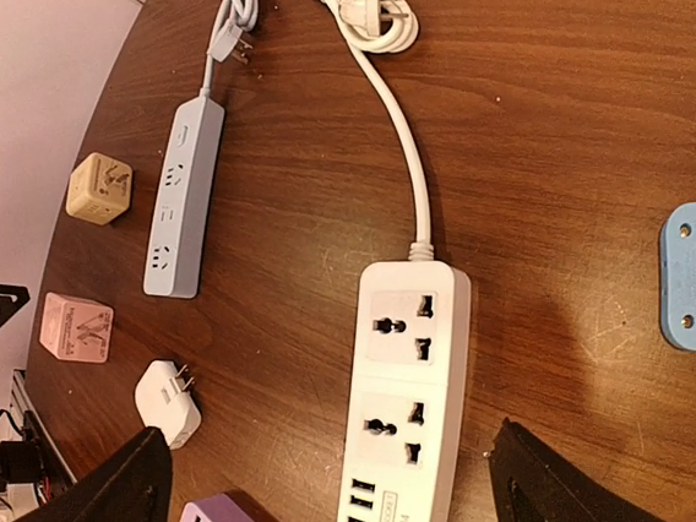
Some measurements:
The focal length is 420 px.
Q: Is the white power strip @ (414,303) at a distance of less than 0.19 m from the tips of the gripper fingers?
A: Yep.
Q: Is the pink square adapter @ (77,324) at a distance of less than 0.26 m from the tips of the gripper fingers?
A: Nope.
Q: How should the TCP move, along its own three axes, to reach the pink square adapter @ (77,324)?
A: Left by 0.248 m, down by 0.139 m and forward by 0.228 m.
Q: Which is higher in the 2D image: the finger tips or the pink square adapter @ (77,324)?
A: The pink square adapter @ (77,324).
